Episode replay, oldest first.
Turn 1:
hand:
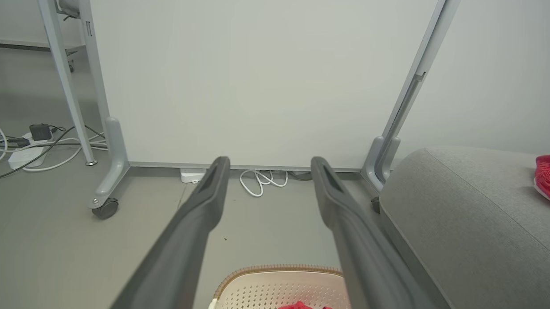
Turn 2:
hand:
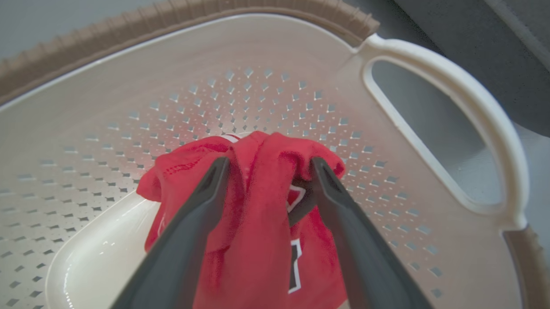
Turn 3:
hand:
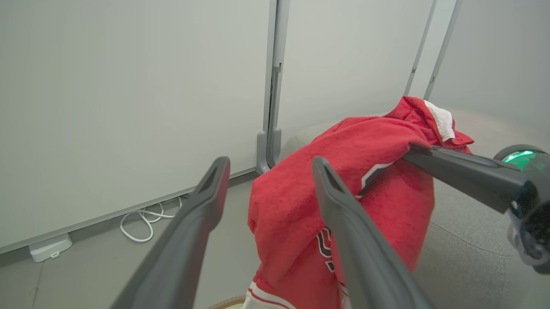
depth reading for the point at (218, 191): 8.3 cm.
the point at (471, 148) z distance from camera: 52.9 cm.
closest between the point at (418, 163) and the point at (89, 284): The point at (418, 163).
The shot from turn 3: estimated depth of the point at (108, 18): 46.3 cm.
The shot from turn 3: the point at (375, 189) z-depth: 15.2 cm.
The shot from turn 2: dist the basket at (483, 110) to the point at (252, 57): 11.6 cm.
